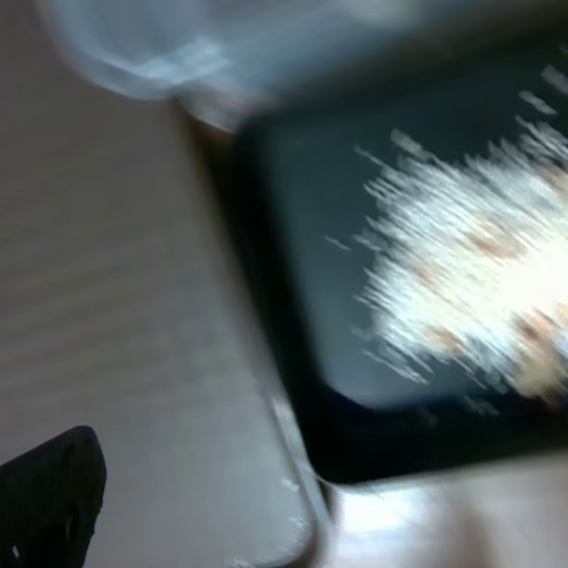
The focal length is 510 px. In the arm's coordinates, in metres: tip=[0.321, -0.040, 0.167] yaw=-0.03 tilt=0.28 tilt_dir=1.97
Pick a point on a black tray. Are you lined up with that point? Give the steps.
Black tray: at (387, 426)
Where the gripper would land: (387, 289)
Offset right in the picture ≈ 0.001 m
Offset up in the picture ≈ -0.078 m
Picture right, in the arm's axes = (cos(yaw), sin(yaw)) = (cos(-0.03), sin(-0.03)) = (1.000, -0.030)
Picture up, in the arm's axes = (-sin(yaw), cos(yaw)) = (0.030, 1.000)
Move = offset right * picture right + offset up * picture up = 0.001 * (1.000, -0.030) + (-0.078) * (0.030, 1.000) = (-0.001, -0.078) m
New position = tip + move = (0.321, -0.040) + (-0.001, -0.078) = (0.320, -0.118) m
Distance to move = sqrt((-0.001)^2 + (-0.078)^2) = 0.078 m
Lined up (within 0.02 m)? 0.078 >= 0.02, so no
